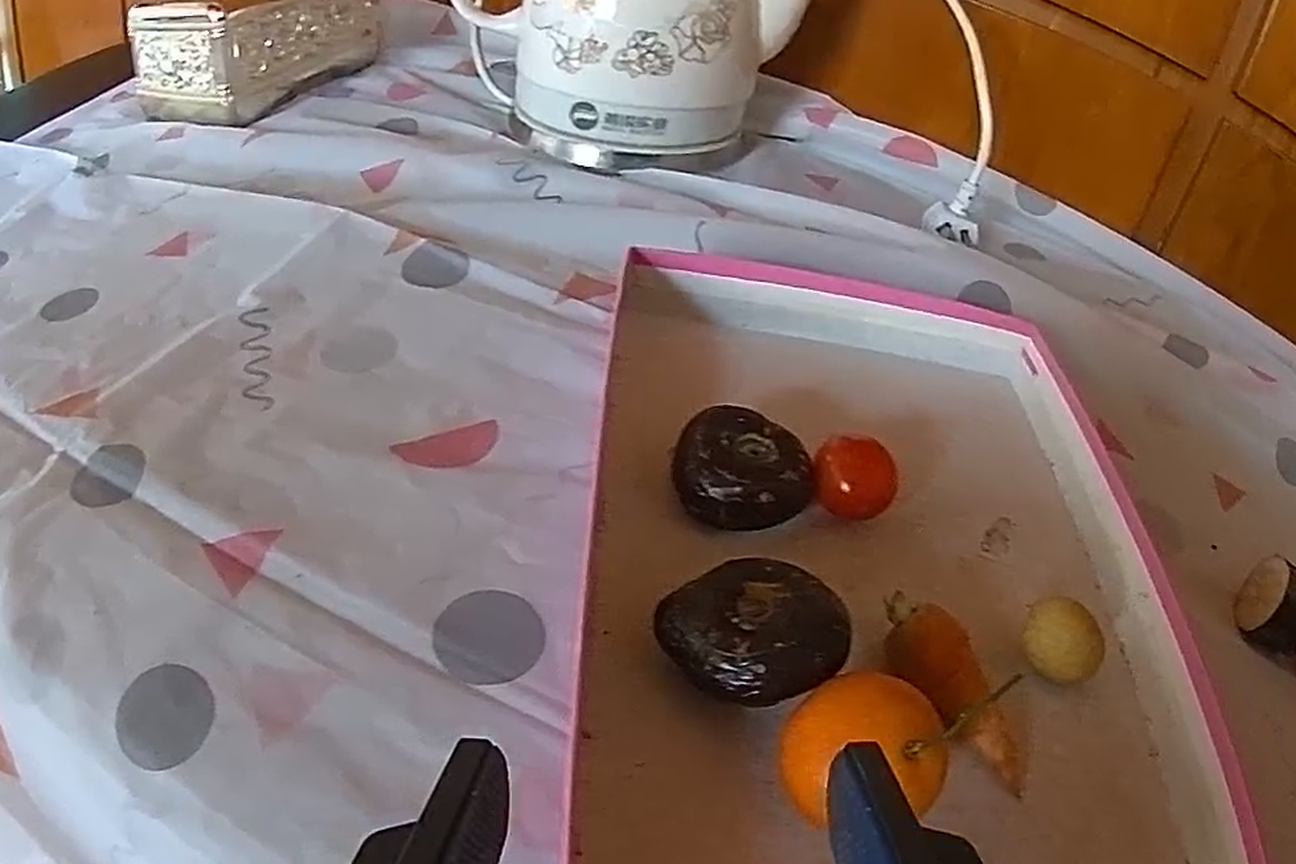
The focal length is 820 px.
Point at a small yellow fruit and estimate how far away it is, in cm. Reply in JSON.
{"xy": [1065, 639], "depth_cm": 22.5}
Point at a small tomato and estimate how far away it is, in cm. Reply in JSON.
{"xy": [857, 478], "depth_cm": 25.5}
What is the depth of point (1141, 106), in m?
0.417
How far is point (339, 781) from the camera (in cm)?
18.4
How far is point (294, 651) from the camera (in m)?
0.205
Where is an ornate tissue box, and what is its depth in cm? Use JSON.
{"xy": [255, 35], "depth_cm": 41.5}
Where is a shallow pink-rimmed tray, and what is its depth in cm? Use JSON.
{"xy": [638, 814], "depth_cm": 19.1}
